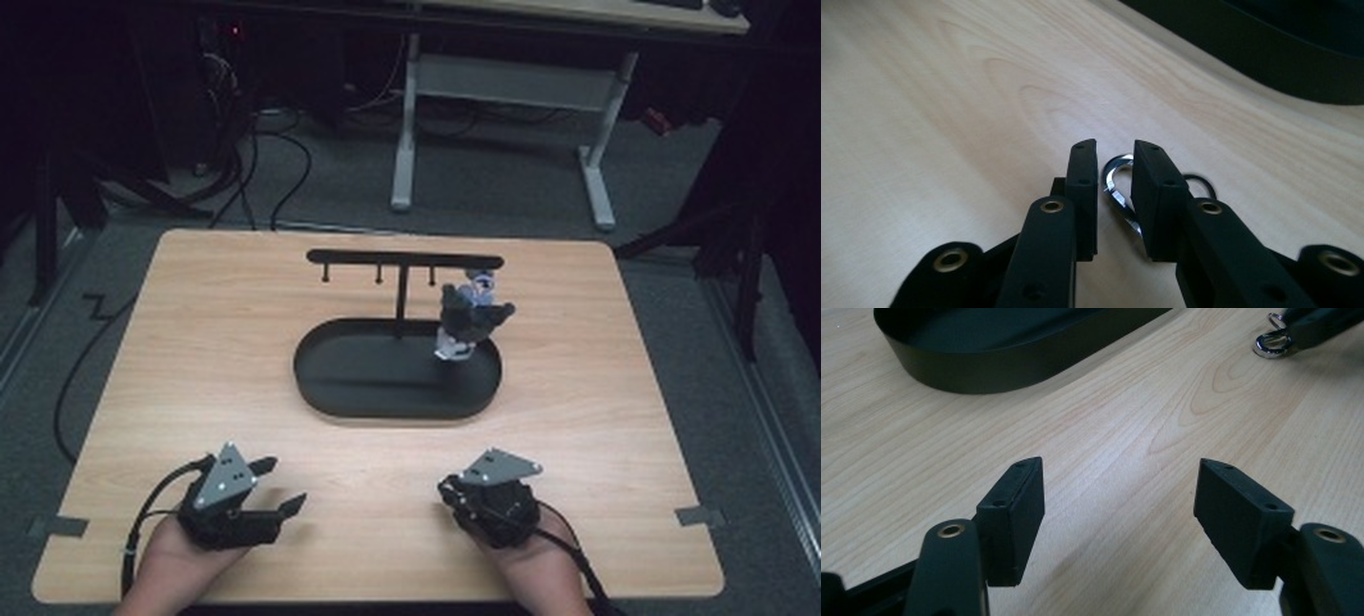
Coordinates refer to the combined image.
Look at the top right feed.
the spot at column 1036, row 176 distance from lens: 12 cm
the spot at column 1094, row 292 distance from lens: 10 cm
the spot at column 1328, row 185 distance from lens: 13 cm
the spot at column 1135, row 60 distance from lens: 16 cm
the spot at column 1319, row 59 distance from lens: 13 cm
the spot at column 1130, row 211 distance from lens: 12 cm
